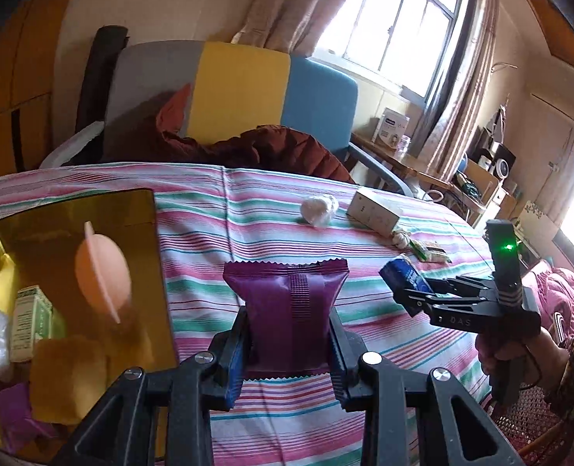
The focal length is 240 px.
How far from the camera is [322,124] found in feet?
3.294

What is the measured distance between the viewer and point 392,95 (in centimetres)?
131.4

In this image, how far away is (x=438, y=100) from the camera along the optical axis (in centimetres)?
132.0

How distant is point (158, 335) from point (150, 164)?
1.200 ft

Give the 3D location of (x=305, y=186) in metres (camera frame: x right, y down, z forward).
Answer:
(0.038, -0.098, 0.494)

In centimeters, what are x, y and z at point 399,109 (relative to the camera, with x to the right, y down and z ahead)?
(79.0, -88.2, 139.3)

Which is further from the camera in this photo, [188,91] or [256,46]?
[256,46]

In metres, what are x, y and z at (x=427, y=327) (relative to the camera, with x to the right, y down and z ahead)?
(0.182, 0.120, 0.253)

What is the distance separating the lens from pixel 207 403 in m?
0.059

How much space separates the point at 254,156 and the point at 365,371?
646mm

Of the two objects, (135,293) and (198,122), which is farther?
(198,122)

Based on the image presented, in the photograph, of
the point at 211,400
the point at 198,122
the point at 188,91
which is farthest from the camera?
the point at 198,122

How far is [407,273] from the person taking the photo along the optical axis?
0.839 feet

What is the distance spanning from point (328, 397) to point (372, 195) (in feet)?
1.197

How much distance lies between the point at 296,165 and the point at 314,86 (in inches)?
20.68

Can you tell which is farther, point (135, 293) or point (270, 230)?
point (270, 230)

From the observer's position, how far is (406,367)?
0.196 metres

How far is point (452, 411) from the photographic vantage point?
41 mm

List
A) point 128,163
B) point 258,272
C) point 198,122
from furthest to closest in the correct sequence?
point 198,122 > point 128,163 > point 258,272

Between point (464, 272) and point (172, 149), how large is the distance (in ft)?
2.619

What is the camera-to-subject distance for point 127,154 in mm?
637

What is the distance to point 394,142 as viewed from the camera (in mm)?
1236

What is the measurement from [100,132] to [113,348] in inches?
37.60
